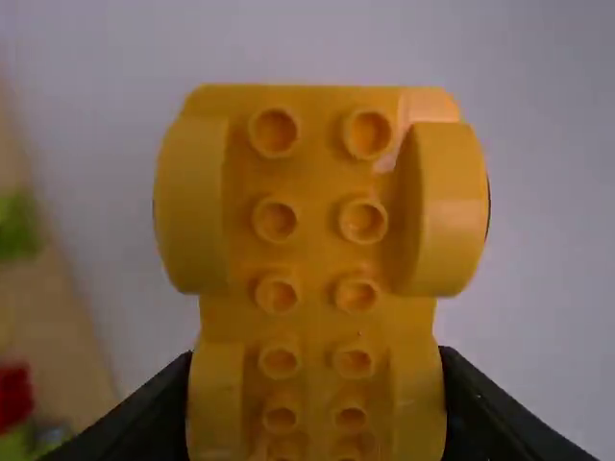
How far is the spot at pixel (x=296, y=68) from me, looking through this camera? 25.0 centimeters.
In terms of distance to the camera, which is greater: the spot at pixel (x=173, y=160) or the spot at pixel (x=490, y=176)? The spot at pixel (x=490, y=176).
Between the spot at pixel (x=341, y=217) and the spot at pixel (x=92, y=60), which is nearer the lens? The spot at pixel (x=341, y=217).
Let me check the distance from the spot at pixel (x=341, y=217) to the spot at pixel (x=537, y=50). 27.6 centimeters.
